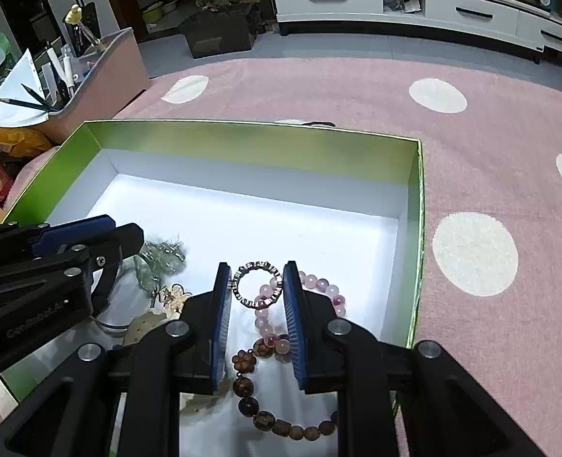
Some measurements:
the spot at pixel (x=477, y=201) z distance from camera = 8.1in
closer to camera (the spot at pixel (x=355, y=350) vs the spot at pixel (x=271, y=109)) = The spot at pixel (x=355, y=350)
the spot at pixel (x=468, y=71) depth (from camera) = 11.9in
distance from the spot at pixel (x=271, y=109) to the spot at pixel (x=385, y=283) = 8.7in
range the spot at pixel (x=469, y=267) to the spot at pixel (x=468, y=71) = 11.4in
